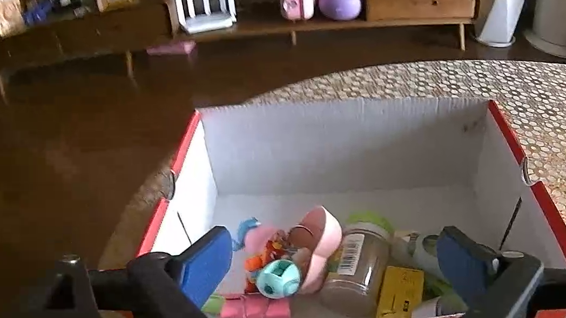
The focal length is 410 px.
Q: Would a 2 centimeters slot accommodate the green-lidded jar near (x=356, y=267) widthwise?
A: No.
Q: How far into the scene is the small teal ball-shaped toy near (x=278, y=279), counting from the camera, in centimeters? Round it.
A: 28 centimeters.
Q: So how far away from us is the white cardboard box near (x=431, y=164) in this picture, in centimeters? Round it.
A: 40 centimeters.
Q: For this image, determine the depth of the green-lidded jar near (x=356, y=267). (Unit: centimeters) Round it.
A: 29 centimeters.
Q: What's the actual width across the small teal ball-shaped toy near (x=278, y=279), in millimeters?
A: 35 millimeters.
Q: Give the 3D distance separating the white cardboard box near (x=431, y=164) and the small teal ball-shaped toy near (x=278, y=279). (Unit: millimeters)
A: 198 millimeters.
